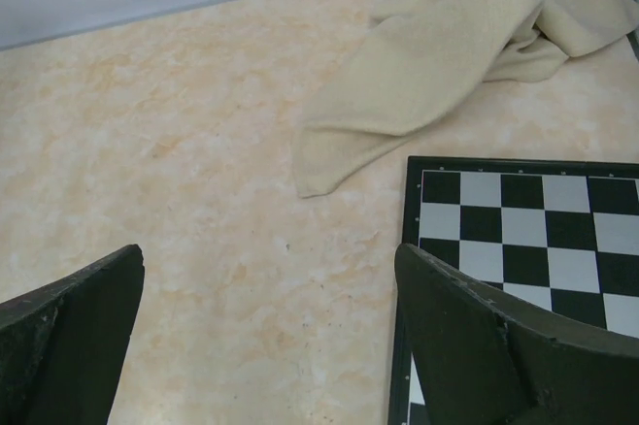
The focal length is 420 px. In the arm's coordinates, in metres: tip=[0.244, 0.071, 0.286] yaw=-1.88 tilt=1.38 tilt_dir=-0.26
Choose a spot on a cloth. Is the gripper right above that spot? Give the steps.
Cloth: at (489, 19)
Where the gripper would land: (353, 359)
Gap right in the image ≈ 0.157 m
Gap up in the image ≈ 0.263 m
Image right, in the arm's axes = (cos(yaw), sin(yaw)) = (cos(-1.88), sin(-1.88)) = (-0.304, -0.953)
Image up, in the arm's axes = (-sin(yaw), cos(yaw)) = (0.953, -0.304)
Move = gap right * image right + gap up * image up = 0.157 * (-0.304, -0.953) + 0.263 * (0.953, -0.304) = (0.203, -0.230) m
Goal = tip + move = (0.244, 0.071) + (0.203, -0.230) = (0.447, -0.159) m
Distance to move = sqrt(0.203^2 + (-0.230)^2) = 0.307 m
Lined up (within 0.02 m)? 0.307 >= 0.02, so no
